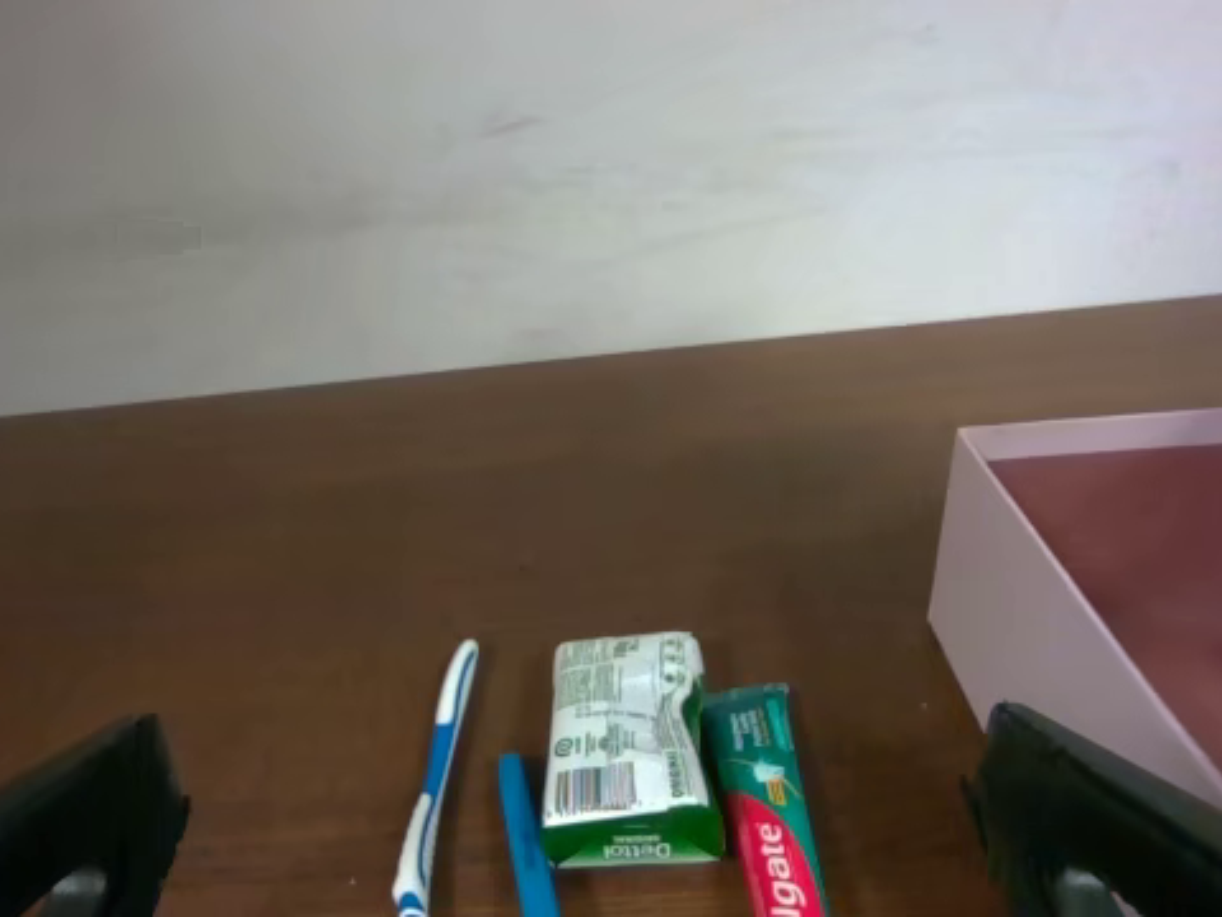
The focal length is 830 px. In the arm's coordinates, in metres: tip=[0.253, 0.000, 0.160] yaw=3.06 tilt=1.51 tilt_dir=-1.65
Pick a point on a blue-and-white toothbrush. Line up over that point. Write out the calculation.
Blue-and-white toothbrush: pixel (413, 877)
Spot straight below the gripper: below the picture
Offset right in the picture ≈ -0.067 m
Offset up in the picture ≈ 0.092 m
Picture right, in the arm's axes = (cos(yaw), sin(yaw)) = (cos(3.06), sin(3.06)) = (-0.997, 0.082)
Picture up, in the arm's axes = (-sin(yaw), cos(yaw)) = (-0.082, -0.997)
Move = offset right × picture right + offset up × picture up = -0.067 × (-0.997, 0.082) + 0.092 × (-0.082, -0.997) = (0.059, -0.097) m
New position = tip + move = (0.253, 0.000) + (0.059, -0.097) = (0.312, -0.097) m
Length of the move = √(0.059² + (-0.097)²) = 0.114 m
Lined up before moving (within 0.02 m)? 0.114 ≥ 0.02, so no
